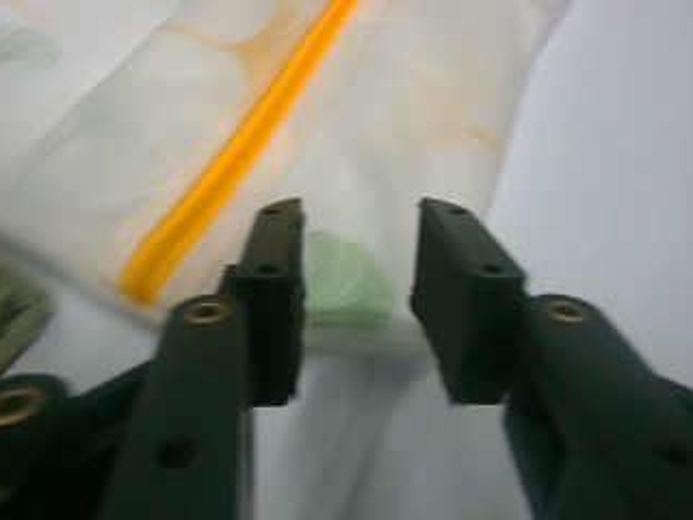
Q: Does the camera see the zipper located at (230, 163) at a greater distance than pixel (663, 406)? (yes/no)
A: yes
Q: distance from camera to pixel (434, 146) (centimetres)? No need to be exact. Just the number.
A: 17
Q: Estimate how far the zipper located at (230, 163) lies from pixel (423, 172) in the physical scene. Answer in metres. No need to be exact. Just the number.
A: 0.07
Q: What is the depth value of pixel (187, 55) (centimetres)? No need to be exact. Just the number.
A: 19
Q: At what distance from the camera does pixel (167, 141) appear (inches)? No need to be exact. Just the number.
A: 6
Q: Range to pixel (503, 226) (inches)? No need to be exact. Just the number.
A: 6
